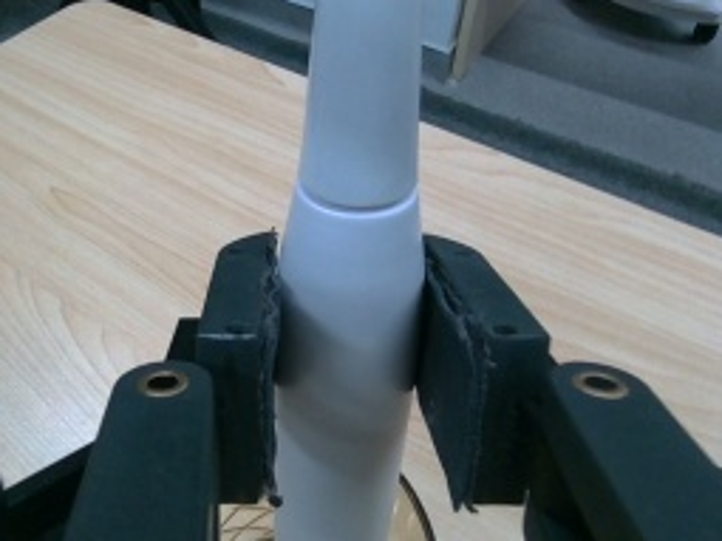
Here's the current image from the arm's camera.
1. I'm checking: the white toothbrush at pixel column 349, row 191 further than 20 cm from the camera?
No
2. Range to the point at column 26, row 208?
Approx. 33.8 cm
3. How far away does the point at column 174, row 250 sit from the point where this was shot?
Approx. 32.7 cm
